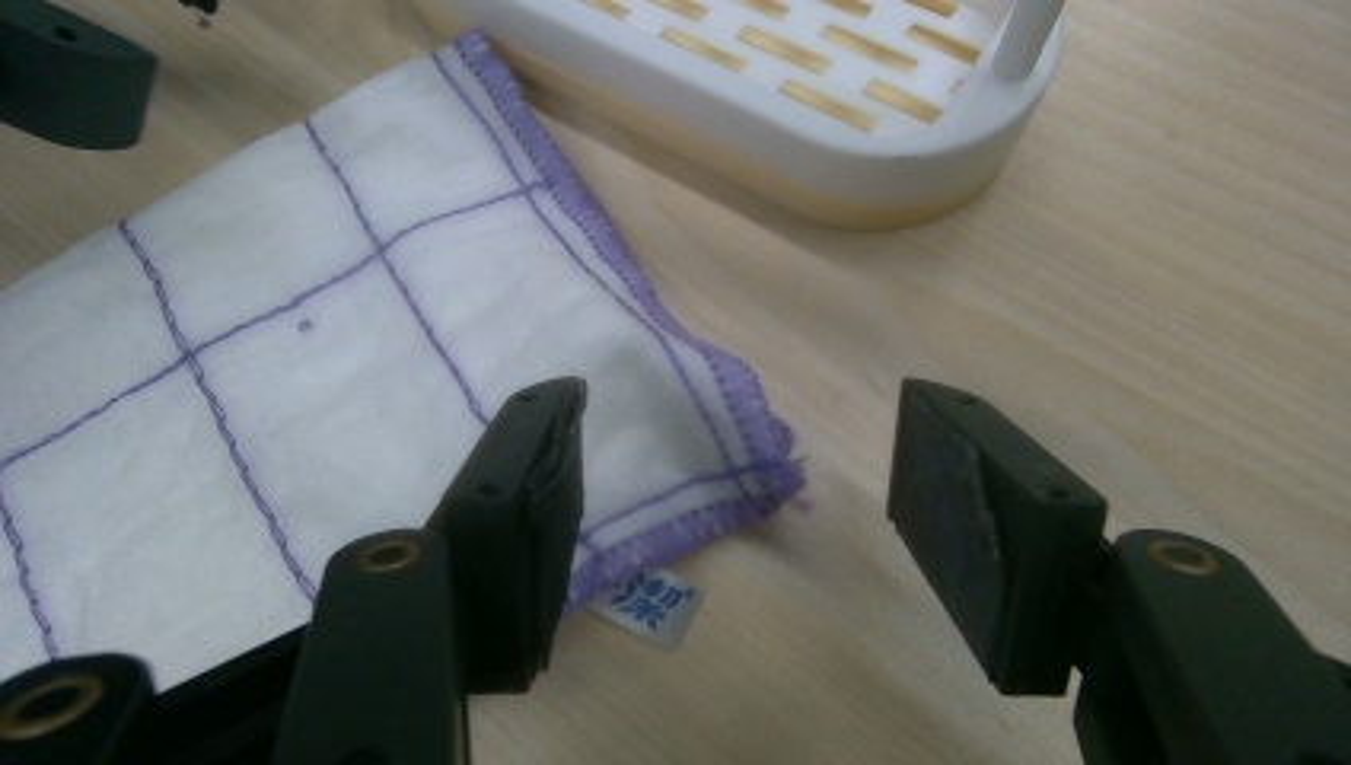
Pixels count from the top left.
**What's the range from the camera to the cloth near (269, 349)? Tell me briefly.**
Measured from the camera, the cloth near (269, 349) is 15.1 cm away.

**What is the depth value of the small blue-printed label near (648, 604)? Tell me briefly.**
The estimated depth of the small blue-printed label near (648, 604) from the camera is 12.6 cm.

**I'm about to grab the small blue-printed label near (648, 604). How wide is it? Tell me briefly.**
The small blue-printed label near (648, 604) measures 1.4 cm across.

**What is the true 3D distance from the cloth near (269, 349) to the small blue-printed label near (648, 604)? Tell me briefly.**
The distance from the cloth near (269, 349) to the small blue-printed label near (648, 604) is 10.0 cm.

